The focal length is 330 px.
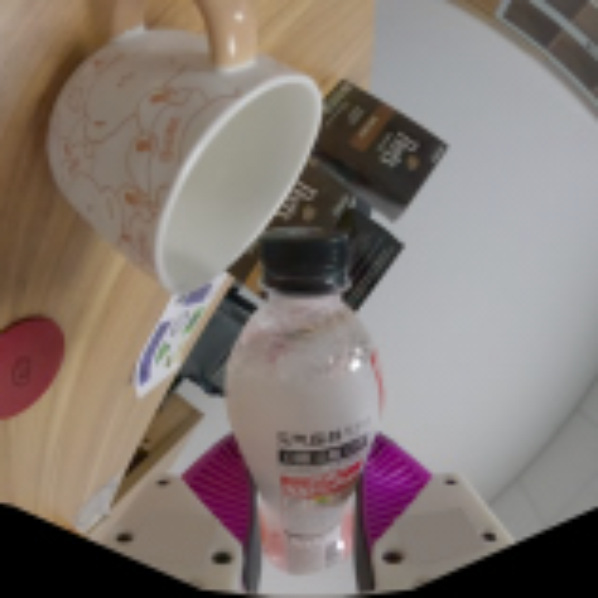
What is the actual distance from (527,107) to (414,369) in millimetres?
1669

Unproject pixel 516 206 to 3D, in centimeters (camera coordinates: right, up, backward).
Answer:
(113.7, 49.1, -141.2)

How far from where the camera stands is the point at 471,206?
57.31 inches

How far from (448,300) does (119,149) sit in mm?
1661

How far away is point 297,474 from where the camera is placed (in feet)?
0.313

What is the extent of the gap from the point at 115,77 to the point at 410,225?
1588mm

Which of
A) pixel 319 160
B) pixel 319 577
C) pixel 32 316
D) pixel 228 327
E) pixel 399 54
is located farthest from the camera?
pixel 399 54

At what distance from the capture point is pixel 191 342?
1.684 ft

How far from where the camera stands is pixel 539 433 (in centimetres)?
153.0

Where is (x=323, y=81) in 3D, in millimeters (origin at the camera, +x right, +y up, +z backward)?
(25, 230, -295)

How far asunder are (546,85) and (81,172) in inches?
93.61

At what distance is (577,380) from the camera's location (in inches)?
57.17

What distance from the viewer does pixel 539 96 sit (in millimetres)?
1275

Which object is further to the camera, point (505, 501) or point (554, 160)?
point (505, 501)

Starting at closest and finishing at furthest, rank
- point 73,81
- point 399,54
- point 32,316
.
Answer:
point 73,81, point 32,316, point 399,54

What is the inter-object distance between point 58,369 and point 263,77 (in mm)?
240

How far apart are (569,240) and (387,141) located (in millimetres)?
1782

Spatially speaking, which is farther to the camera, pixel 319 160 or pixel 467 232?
pixel 467 232

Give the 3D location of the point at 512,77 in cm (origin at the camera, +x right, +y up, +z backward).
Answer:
(125.6, 132.4, -129.0)

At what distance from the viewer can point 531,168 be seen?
136.5 centimetres

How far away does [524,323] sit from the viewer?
1.479 meters

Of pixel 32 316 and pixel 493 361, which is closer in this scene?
pixel 32 316

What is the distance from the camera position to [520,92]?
4.263 feet
